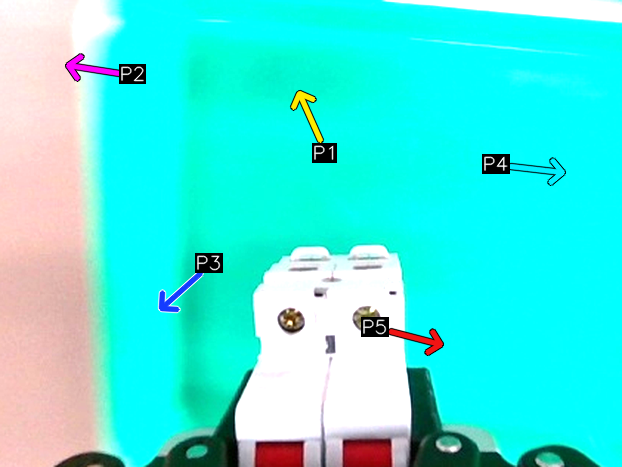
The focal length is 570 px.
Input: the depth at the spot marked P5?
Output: 0.288 meters
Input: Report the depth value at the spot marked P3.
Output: 0.296 meters
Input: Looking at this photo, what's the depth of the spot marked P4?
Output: 0.249 meters
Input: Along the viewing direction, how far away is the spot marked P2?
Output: 0.276 meters
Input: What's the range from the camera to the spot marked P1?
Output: 0.260 meters
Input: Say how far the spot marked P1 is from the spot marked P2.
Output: 0.110 meters
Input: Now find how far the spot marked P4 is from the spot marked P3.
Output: 0.204 meters
